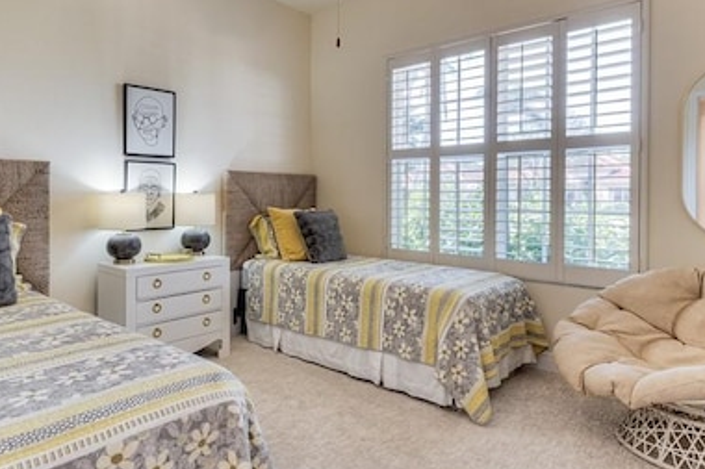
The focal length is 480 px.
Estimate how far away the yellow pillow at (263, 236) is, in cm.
393.5
